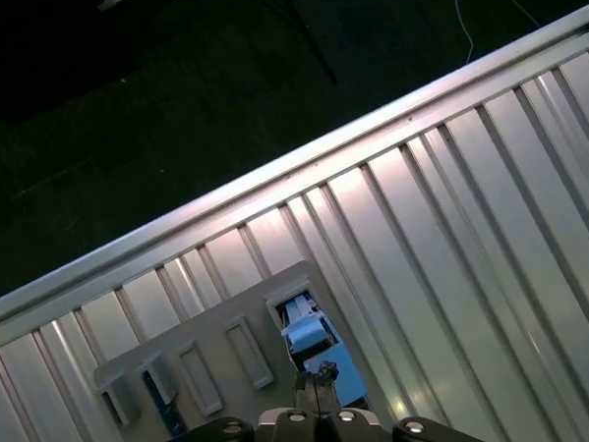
- pixel (354, 332) distance to camera: 13.2 in
- pixel (271, 102) depth: 46.6 in
- pixel (273, 402) distance from lens: 12.3 in
